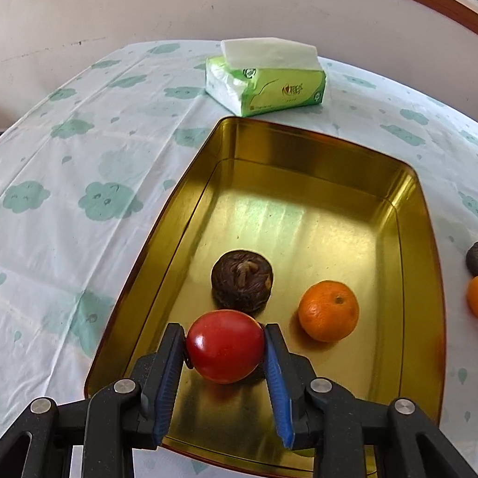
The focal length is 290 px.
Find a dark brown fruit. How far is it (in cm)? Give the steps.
Position in the image: (241, 278)
Edges: (211, 274), (272, 288)
Size in pixels = sqrt((272 - 211)^2 + (288 - 274)^2) = 63 px
True size: about 3.8 cm
Depth = focal length * true size / size in pixels = 290 * 3.8 / 63 = 17.5 cm
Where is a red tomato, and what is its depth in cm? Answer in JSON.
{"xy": [224, 344], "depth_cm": 10.6}
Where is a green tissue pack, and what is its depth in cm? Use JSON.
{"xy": [265, 80], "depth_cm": 27.9}
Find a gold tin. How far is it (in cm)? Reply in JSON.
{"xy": [318, 160], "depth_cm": 23.5}
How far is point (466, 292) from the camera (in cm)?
19.1
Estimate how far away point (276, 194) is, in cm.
23.9
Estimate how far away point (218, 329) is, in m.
0.109
